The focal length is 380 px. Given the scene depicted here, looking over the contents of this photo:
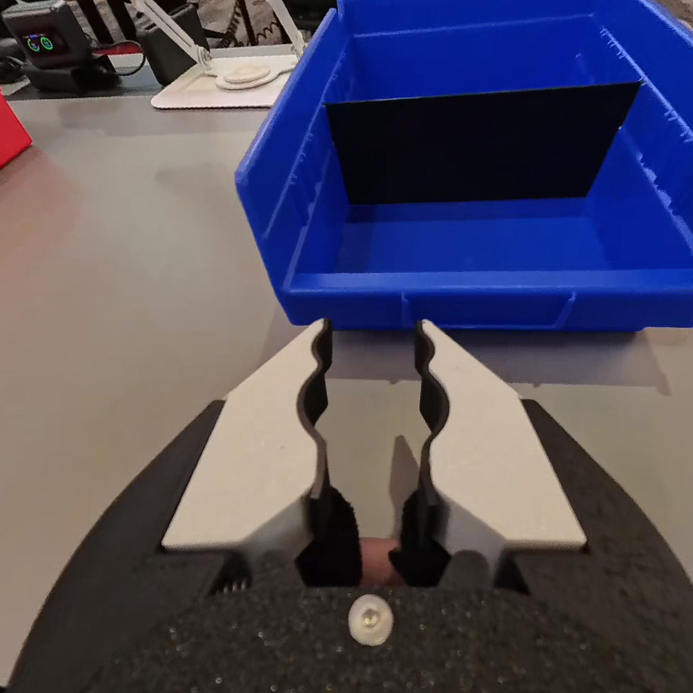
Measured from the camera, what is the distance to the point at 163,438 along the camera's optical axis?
0.21m

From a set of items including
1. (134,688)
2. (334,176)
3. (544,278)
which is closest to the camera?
(134,688)

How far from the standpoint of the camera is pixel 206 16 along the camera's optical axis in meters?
3.19

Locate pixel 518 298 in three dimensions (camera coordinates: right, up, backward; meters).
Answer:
(0.081, 0.022, -0.168)

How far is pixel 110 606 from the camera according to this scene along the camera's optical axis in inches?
2.22

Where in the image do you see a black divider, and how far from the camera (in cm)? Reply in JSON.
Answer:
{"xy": [478, 146], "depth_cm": 25.7}

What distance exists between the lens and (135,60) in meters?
0.65

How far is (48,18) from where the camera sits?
0.54 m

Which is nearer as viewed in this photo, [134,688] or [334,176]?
[134,688]

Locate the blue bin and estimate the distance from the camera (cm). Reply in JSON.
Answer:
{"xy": [487, 301], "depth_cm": 17.3}

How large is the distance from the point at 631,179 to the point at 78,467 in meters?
0.35

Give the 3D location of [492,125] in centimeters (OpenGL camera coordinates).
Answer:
(9.8, 14.4, -24.4)

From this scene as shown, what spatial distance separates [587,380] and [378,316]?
0.12m

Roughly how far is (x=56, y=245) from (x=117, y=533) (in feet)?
1.20

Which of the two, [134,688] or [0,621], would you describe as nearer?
[134,688]

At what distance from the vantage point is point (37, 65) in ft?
1.91

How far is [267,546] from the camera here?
6.5 centimetres

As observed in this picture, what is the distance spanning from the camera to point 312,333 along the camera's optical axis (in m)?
0.12

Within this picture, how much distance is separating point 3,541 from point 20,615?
0.04 meters
